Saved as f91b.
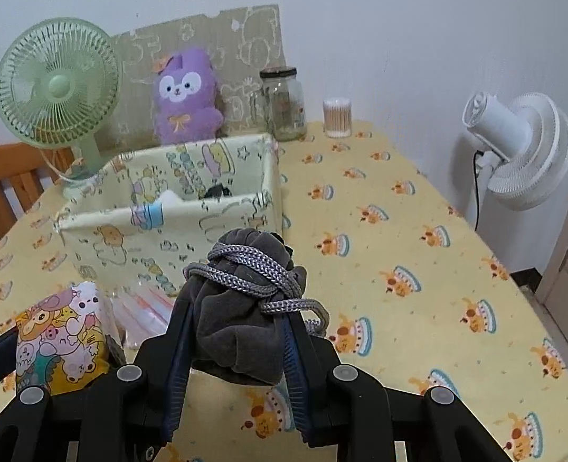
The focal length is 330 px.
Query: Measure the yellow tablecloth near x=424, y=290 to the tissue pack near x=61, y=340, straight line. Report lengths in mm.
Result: 276
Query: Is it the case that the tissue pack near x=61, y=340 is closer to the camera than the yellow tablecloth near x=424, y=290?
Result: yes
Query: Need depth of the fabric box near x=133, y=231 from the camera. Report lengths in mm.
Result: 243
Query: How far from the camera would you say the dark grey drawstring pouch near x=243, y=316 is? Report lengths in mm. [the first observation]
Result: 109
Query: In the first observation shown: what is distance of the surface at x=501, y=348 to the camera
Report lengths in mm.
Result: 209
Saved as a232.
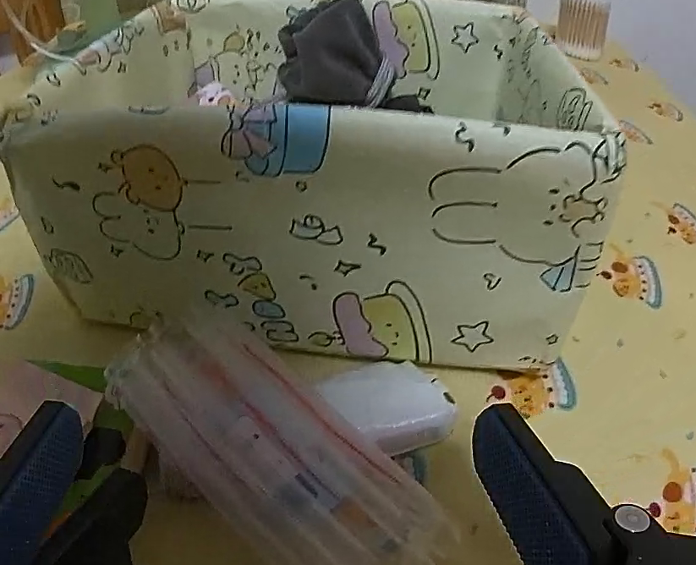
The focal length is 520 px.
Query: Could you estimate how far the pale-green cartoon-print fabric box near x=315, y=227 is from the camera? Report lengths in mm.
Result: 150
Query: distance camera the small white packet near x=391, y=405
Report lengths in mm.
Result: 160
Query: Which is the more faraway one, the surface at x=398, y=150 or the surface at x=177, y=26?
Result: surface at x=177, y=26
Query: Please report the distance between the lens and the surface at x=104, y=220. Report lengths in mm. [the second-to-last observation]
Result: 233
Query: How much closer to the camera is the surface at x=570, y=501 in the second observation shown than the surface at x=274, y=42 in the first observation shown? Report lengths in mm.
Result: 536
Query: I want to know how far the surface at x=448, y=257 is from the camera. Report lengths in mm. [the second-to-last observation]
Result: 306
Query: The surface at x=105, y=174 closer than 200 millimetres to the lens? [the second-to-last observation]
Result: no
